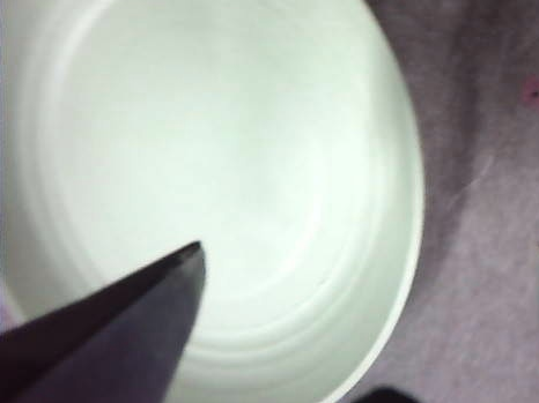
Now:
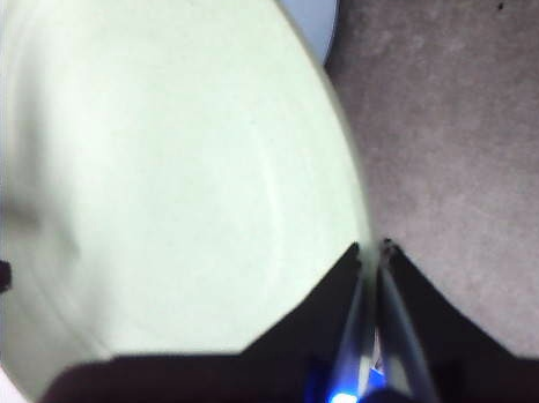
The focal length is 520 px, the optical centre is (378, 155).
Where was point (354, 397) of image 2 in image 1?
moved
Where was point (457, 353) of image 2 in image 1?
on the gripper
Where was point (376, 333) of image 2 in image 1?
on the gripper
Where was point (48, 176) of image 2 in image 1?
out of view
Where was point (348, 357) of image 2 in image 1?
on the gripper
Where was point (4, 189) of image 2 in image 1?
out of view
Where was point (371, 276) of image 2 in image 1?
on the gripper
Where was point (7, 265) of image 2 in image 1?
out of view
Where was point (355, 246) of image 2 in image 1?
on the gripper
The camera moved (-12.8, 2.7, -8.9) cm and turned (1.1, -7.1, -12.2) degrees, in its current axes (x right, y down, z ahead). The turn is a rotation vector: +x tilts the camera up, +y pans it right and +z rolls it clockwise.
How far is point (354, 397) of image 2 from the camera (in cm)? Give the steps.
Match in image 1: it moved, so can't triangulate
Depth by eye ≈ 10.3 cm
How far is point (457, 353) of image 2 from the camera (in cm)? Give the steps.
Match in image 1: it moves with the camera, so can't triangulate
Depth by eye ≈ 8.1 cm
